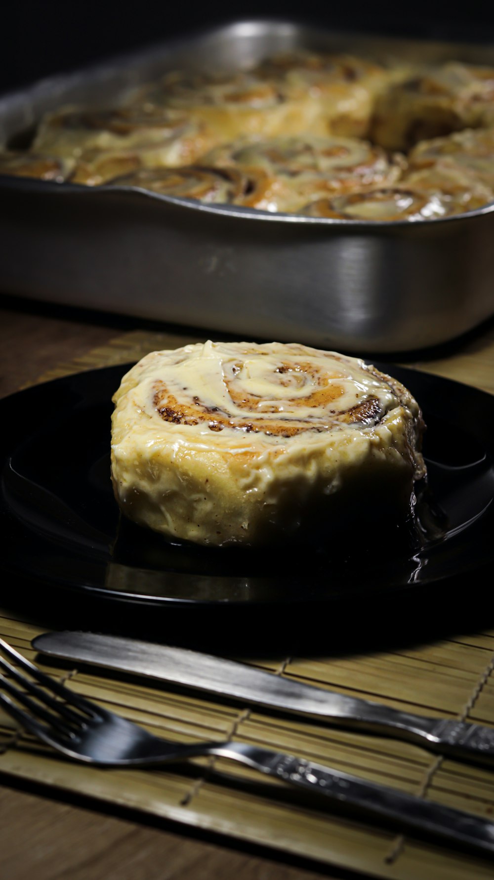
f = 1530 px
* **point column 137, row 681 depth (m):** 0.416
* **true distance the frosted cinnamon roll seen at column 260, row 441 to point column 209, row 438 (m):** 0.015
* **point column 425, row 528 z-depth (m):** 0.466
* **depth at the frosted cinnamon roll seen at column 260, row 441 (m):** 0.454
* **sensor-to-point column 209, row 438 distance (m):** 0.457
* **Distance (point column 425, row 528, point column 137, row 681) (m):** 0.106
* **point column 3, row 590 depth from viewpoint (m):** 0.455
